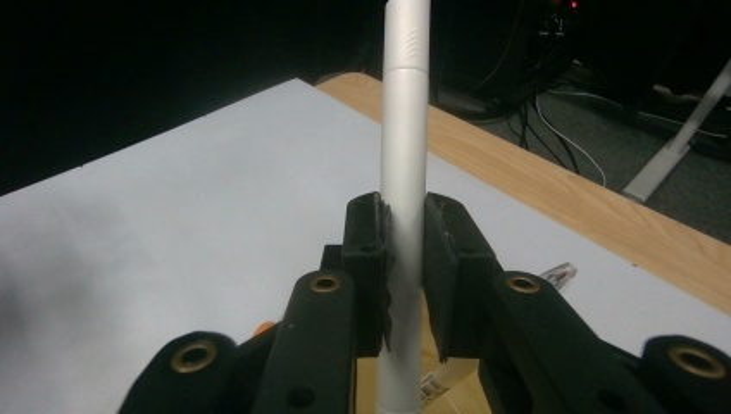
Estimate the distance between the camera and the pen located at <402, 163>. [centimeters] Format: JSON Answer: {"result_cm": 9.2}
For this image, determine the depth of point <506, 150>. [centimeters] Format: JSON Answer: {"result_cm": 39.3}
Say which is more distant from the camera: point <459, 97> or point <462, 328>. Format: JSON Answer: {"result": "point <459, 97>"}
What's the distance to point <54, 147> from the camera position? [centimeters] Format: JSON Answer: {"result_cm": 40.5}
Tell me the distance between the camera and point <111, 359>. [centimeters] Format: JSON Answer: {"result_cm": 21.9}
